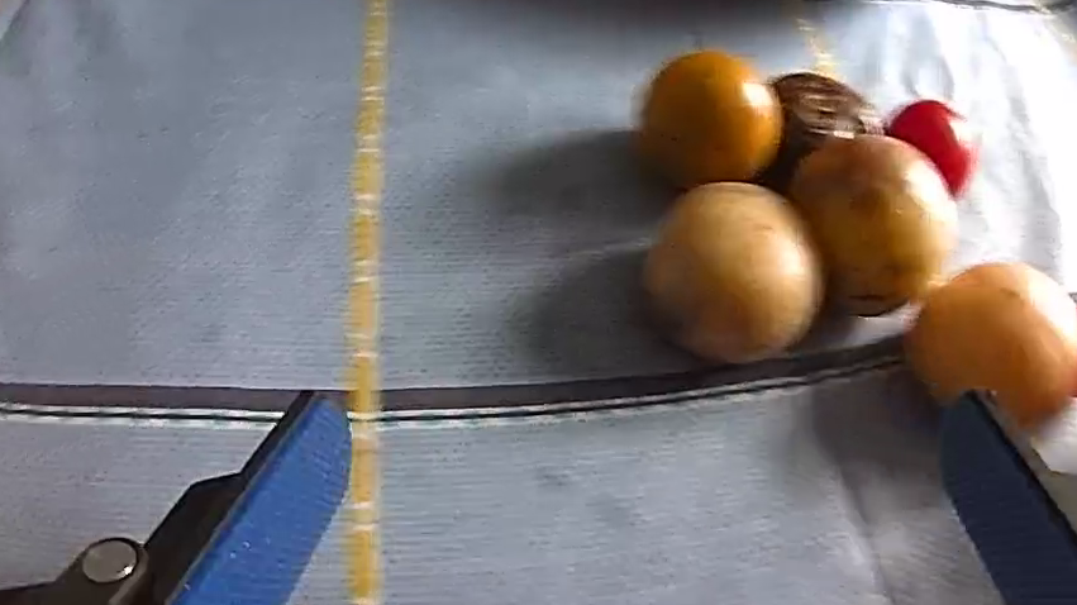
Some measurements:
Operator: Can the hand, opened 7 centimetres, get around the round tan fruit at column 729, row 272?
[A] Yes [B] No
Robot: A
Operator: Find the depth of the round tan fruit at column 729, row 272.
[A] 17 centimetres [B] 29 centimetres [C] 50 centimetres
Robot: A
